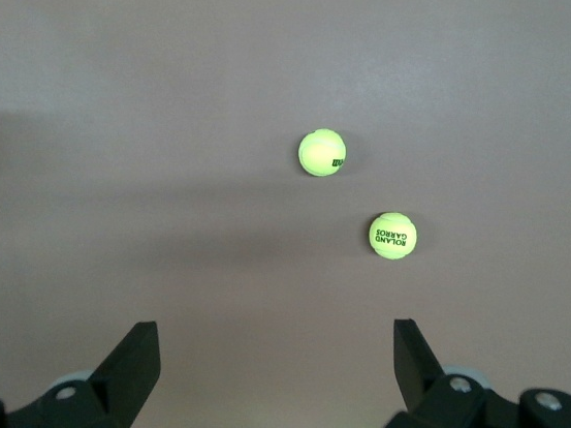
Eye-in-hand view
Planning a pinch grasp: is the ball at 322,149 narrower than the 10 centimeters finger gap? yes
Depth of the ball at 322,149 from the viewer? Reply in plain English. 55.5 centimeters or so.
